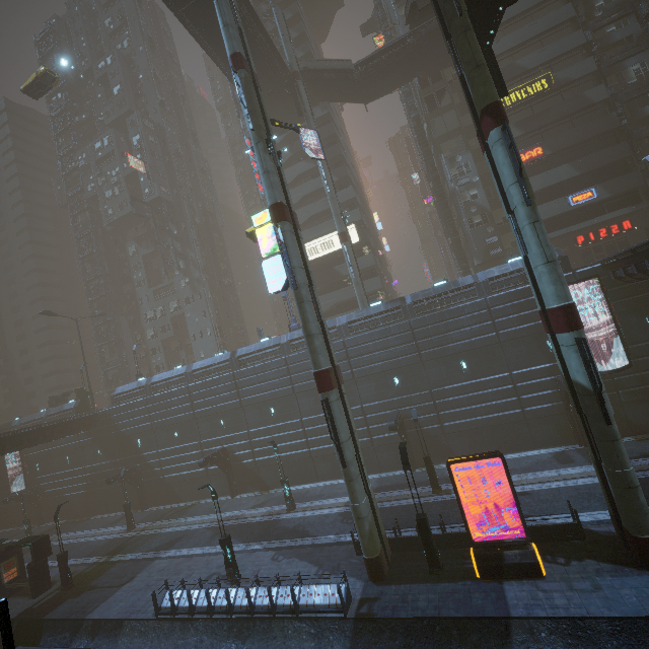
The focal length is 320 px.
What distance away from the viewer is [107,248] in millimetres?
57094

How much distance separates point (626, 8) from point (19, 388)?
350ft

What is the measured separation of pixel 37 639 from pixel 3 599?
83.0 feet

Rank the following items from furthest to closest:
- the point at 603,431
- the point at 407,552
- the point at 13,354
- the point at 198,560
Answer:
the point at 13,354 > the point at 198,560 > the point at 407,552 > the point at 603,431

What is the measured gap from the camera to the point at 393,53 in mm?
32938

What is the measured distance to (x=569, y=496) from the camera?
1761 centimetres

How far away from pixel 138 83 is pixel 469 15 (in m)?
63.3

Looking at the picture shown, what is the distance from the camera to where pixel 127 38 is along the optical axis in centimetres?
5744

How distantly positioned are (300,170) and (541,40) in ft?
92.9

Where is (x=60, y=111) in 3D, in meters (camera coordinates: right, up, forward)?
(-48.03, 38.81, 59.00)

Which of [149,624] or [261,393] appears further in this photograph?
[261,393]

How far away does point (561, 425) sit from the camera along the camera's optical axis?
77.8 feet

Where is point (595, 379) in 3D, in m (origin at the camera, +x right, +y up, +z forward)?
(10.33, -2.10, 12.35)

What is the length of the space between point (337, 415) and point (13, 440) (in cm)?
3535

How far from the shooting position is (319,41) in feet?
183

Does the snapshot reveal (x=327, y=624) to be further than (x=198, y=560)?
No

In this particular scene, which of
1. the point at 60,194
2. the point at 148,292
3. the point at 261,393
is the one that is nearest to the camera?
the point at 261,393

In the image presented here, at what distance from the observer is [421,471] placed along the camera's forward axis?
85.6ft

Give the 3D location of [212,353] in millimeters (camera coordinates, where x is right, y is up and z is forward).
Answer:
(-17514, -4517, 50719)

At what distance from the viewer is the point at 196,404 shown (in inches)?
1346

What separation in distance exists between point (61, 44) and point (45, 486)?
252 feet

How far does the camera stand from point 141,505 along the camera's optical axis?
1405 inches

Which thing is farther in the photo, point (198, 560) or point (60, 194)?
point (60, 194)
